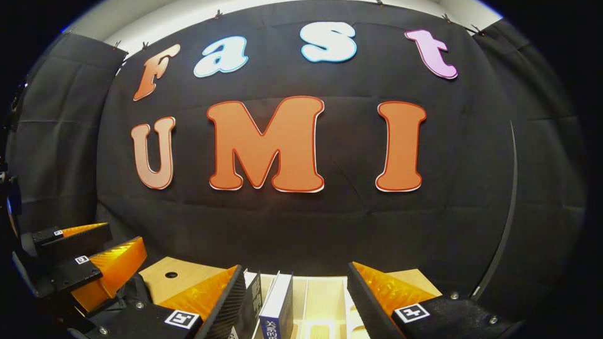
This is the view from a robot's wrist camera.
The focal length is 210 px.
How far does the camera sit from the spot at (370, 258) in inches? Roughly is fine.

22

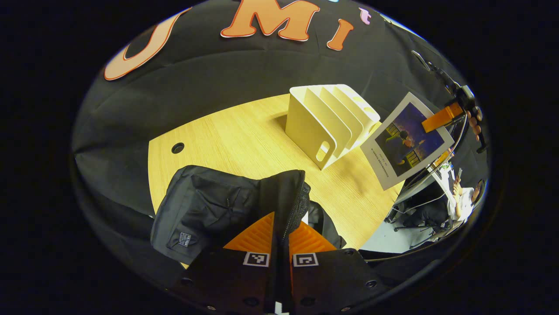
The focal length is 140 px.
How far does the camera sit from the spot at (205, 104) in inches? Roughly is fine.

21

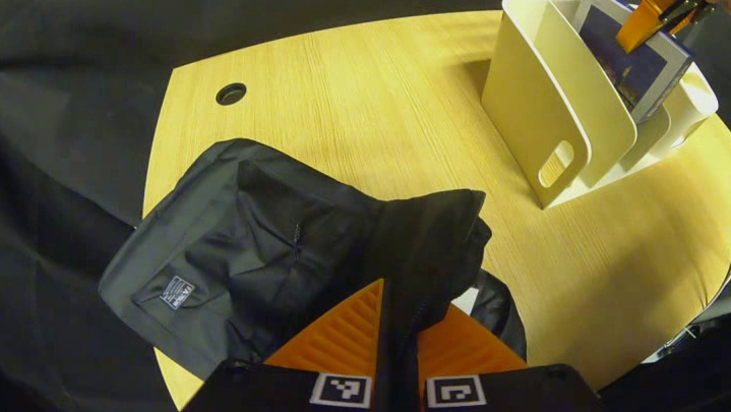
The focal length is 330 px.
How far does the camera sit from the spot at (240, 313) in inches? Roughly is fine.

12

